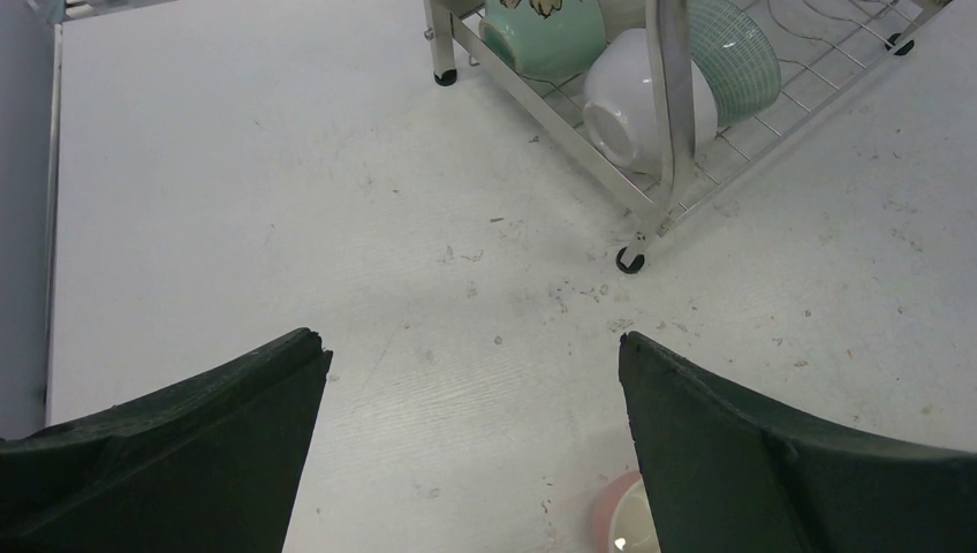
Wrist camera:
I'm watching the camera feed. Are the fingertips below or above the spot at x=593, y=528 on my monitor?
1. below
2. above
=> 2
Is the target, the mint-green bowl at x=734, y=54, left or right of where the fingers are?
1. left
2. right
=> 2
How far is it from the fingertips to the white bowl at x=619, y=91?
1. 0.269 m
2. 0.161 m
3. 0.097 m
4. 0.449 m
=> 1
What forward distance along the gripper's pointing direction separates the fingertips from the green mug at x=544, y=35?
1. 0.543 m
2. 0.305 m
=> 2
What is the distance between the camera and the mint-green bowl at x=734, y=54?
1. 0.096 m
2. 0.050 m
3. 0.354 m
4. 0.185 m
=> 3
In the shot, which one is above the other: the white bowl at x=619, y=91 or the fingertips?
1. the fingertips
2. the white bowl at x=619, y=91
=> 2
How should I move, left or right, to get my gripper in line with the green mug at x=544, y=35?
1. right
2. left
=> 1
